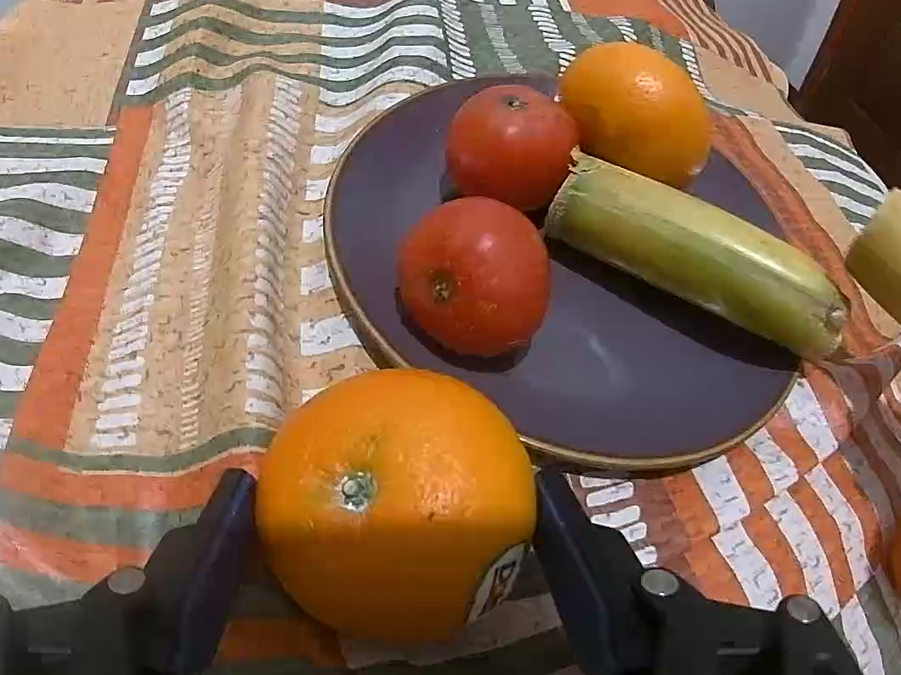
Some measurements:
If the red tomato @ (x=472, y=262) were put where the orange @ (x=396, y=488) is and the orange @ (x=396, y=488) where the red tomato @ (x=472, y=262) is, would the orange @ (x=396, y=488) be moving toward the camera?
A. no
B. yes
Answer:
A
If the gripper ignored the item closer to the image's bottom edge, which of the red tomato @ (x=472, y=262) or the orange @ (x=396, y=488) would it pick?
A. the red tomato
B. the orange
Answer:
A
